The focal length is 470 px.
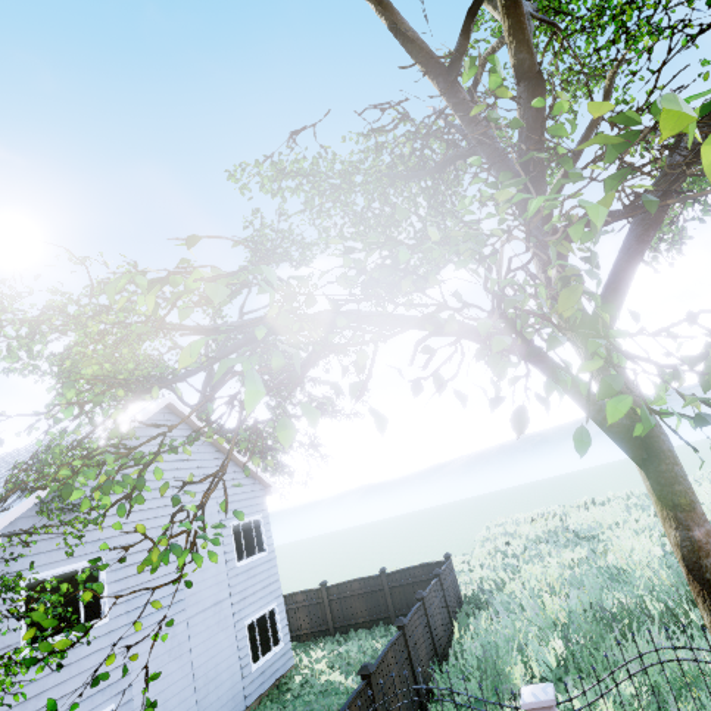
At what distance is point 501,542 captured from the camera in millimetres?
27940

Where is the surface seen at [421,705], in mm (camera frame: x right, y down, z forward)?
(1579, 8124, 11371)

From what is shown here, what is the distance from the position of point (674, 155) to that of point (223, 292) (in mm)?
5764

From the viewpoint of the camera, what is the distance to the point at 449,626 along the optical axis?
15656 millimetres

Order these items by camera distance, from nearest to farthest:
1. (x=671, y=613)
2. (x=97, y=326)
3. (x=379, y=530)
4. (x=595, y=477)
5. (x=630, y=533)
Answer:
(x=97, y=326)
(x=671, y=613)
(x=630, y=533)
(x=595, y=477)
(x=379, y=530)

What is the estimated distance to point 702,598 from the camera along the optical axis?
5.21m

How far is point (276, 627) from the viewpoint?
17.0 meters

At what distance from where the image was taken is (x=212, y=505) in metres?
15.8

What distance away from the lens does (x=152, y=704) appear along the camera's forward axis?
5402 mm

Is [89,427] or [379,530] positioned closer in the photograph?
[89,427]

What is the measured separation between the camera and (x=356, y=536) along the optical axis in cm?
6272

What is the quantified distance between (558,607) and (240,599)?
10.2 metres

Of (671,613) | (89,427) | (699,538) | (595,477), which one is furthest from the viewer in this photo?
(595,477)

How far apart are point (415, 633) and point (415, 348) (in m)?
11.4

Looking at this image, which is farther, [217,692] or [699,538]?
[217,692]

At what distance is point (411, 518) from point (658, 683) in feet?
193

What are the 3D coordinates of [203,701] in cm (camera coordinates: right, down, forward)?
(-396, 909, 1316)

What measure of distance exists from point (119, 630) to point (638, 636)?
12338mm

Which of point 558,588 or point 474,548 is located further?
point 474,548

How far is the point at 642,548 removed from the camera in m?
18.1

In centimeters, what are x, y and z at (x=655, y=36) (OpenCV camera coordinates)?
(552, -587, 809)

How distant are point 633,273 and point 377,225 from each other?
19.5 ft

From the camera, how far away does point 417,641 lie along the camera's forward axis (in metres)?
12.5
